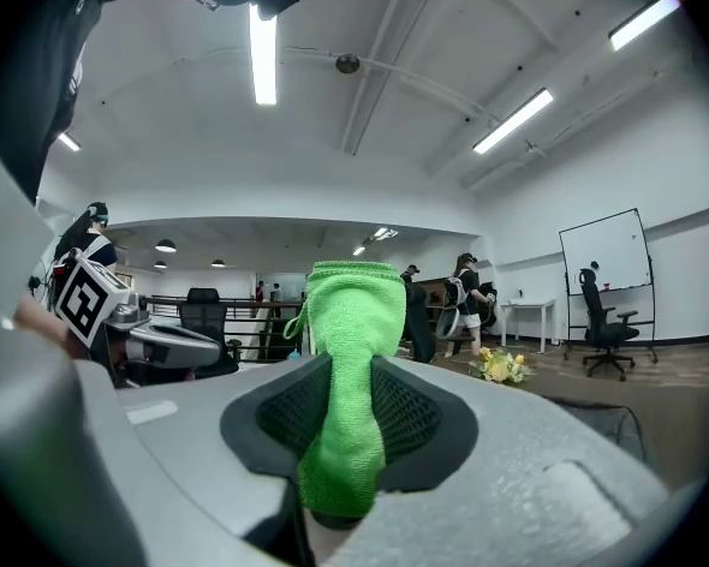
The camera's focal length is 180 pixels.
Input: Estimate the true distance between the green cloth at [346, 375] and the spot at pixel [385, 216]. Use metres. A rough figure will do. Number only.
Output: 2.7
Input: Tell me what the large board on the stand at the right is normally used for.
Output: It is normally used for writing or drawing on with erasable markers.
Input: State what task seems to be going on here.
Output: A gripper is holding a piece of fabric, apparently to move or handle it.
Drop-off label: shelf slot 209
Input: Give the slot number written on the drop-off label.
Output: Slot 209
Input: how about the green cloth at [346, 375], is it farther than 0.04 m from the camera
Output: yes
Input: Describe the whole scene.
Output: A gripper with dark, textured fingers holds a bright green cloth in the foreground of a large white-walled room. Several people stand in the background, some wearing gear on their backs. There are also office chairs, a whiteboard, a white table, some flowers and long ceiling lights.
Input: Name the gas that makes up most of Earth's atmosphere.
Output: Nitrogen
